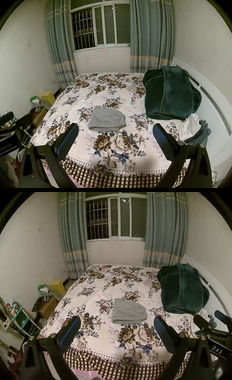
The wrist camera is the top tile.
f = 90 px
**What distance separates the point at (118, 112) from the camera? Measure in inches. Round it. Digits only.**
35

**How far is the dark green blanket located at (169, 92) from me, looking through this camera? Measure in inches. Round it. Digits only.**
29

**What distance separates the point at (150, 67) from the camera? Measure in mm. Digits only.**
1738

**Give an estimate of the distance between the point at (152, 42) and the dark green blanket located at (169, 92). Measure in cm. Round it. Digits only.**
123

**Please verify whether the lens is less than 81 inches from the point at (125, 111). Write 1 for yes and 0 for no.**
1

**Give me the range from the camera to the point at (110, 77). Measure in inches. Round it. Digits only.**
62

